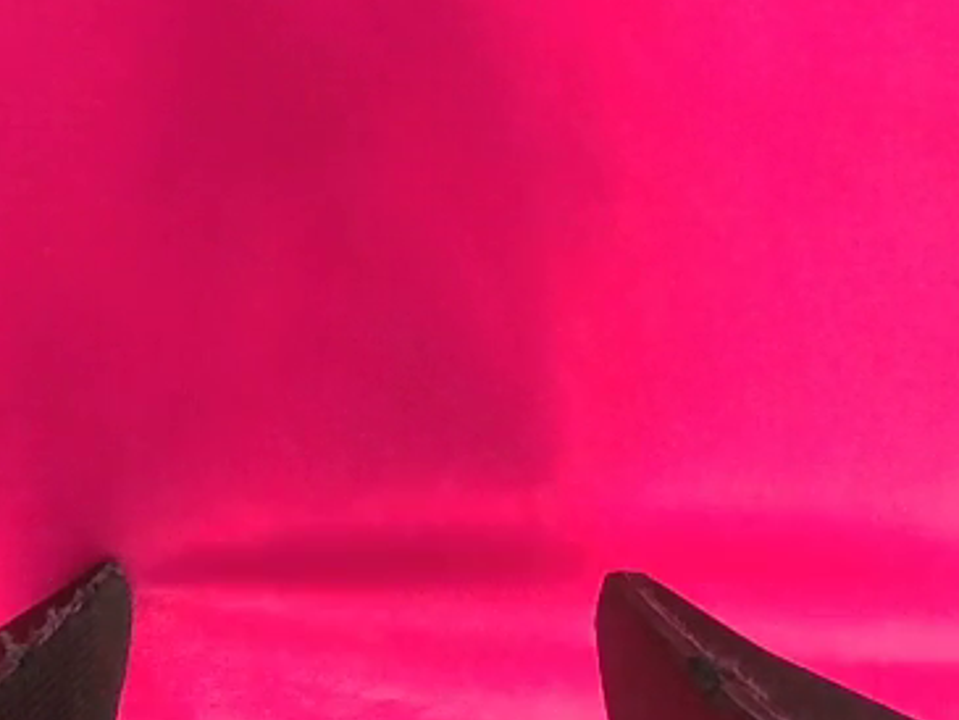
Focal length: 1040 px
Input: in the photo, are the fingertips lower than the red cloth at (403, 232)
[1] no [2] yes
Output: 2
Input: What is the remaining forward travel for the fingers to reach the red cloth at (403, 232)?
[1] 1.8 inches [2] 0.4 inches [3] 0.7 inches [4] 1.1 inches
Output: 4
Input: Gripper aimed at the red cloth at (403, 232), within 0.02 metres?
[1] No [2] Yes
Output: 1
